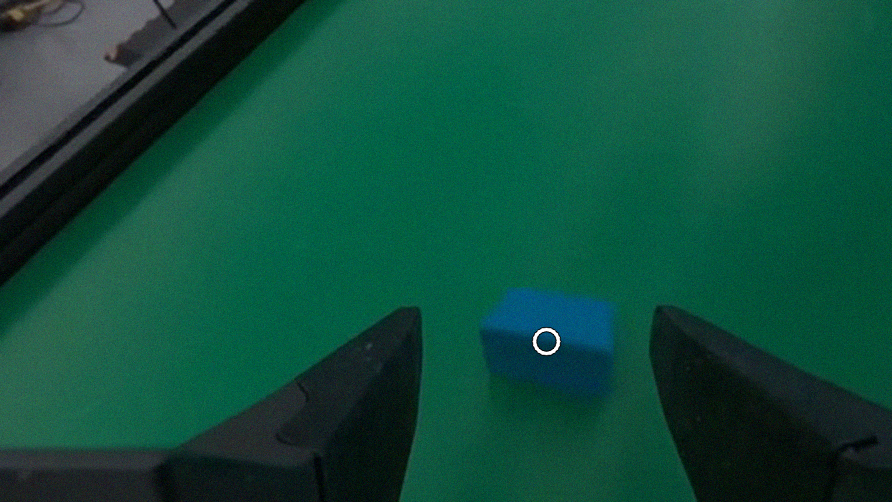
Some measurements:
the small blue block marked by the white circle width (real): 3.0 cm.
